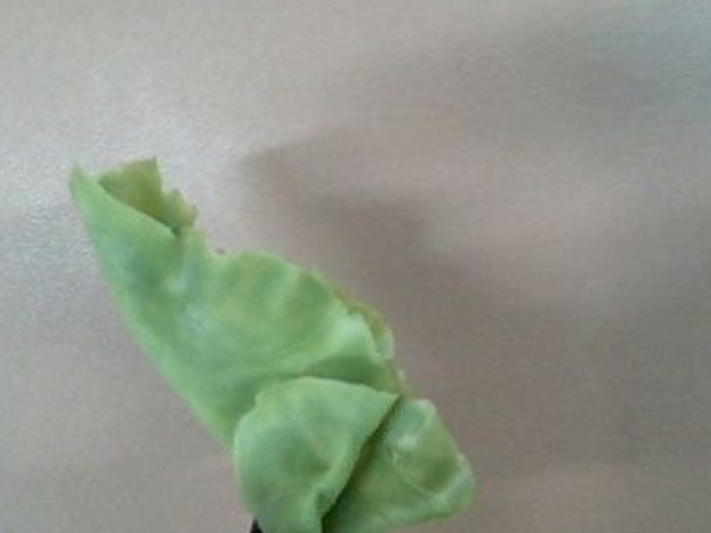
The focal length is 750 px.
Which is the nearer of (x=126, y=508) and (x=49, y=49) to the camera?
(x=49, y=49)

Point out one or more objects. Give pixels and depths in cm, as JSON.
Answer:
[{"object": "lettuce", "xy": [278, 392], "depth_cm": 12.4}]

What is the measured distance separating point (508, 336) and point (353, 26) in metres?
0.091

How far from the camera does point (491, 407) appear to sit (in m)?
0.208

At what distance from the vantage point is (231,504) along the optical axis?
216mm

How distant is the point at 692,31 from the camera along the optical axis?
0.190m

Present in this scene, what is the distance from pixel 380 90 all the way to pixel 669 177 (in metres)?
0.078

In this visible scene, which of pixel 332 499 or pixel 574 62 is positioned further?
pixel 574 62

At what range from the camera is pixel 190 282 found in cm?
12.6

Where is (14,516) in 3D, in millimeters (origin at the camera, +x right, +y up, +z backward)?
(-102, -75, -220)

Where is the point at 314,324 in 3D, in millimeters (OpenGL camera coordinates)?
(-7, -10, -129)

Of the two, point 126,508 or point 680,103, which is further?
point 126,508

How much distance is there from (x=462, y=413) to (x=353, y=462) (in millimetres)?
87

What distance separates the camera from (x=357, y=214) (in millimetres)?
201

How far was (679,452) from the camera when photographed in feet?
0.684

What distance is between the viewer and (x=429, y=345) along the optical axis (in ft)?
0.676

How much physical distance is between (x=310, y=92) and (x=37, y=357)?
0.107m

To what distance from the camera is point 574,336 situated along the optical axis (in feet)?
0.669
